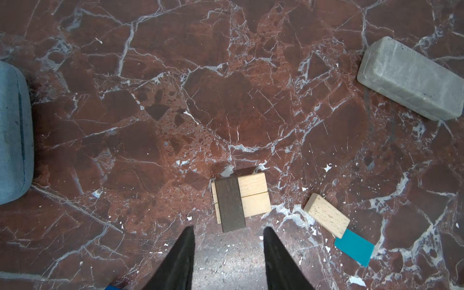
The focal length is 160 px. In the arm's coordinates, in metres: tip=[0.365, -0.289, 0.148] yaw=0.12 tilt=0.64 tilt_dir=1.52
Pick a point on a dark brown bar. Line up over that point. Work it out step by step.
Dark brown bar: at (228, 190)
Going straight down, the gripper lands at: (218, 203)
Error right in the image ≈ 0.013 m
Error up in the image ≈ 0.015 m
Image right, in the arm's axes = (cos(yaw), sin(yaw)) = (cos(0.12), sin(0.12)) = (0.993, 0.120)
Image up, in the arm's axes = (-sin(yaw), cos(yaw)) = (-0.120, 0.993)
Move = error right × image right + error up × image up = 0.013 × (0.993, 0.120) + 0.015 × (-0.120, 0.993) = (0.011, 0.016) m
Goal = tip + move = (0.365, -0.289) + (0.011, 0.016) = (0.376, -0.273) m
Distance to move = √(0.011² + 0.016²) = 0.019 m
Already lined up (within 0.02 m)? 0.019 < 0.02, so yes
